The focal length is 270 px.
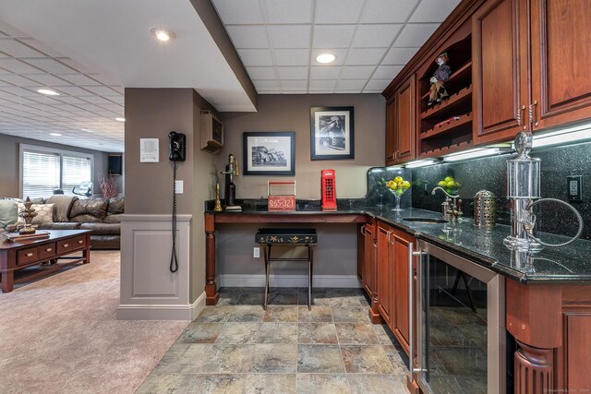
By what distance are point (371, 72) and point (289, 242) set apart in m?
1.85

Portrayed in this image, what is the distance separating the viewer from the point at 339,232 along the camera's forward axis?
324 cm

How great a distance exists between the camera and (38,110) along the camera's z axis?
400 centimetres

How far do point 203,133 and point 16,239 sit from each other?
300 cm

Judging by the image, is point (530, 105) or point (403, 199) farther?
point (403, 199)

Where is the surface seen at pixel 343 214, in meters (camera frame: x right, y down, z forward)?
(0.48, 0.18, 2.70)

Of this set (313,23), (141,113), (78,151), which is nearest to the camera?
(313,23)

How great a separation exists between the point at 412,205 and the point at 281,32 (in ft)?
7.67

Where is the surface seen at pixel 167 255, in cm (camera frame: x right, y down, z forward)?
(-117, 53, 248)

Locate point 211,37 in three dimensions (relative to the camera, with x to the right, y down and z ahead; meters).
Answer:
(-0.51, -0.98, 1.66)

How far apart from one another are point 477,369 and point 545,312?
386mm

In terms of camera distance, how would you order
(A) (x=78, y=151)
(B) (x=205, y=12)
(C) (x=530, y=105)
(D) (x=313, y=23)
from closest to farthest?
(C) (x=530, y=105), (B) (x=205, y=12), (D) (x=313, y=23), (A) (x=78, y=151)

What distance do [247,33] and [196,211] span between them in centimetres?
159

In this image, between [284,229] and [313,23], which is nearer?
[313,23]

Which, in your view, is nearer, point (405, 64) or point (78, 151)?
point (405, 64)

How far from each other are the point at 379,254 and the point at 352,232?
99 centimetres

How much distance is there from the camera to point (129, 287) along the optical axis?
2.48 meters

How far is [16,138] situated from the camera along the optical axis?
593cm

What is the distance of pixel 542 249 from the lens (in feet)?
3.52

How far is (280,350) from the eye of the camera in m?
1.98

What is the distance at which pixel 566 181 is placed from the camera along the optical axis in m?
1.34

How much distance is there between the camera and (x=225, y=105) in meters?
3.01

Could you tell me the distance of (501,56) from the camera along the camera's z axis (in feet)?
4.55
